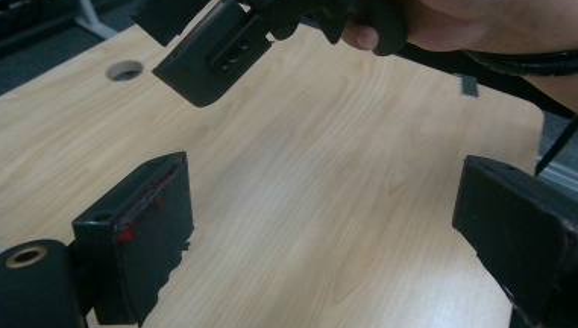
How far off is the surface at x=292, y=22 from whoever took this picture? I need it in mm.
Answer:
119mm
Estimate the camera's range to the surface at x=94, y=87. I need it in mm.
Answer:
434mm
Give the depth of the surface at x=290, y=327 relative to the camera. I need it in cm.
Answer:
25.5cm
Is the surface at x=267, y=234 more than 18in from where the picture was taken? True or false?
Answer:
False
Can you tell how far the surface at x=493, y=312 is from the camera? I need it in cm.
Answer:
26.5cm
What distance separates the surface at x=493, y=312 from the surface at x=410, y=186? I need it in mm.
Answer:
131mm
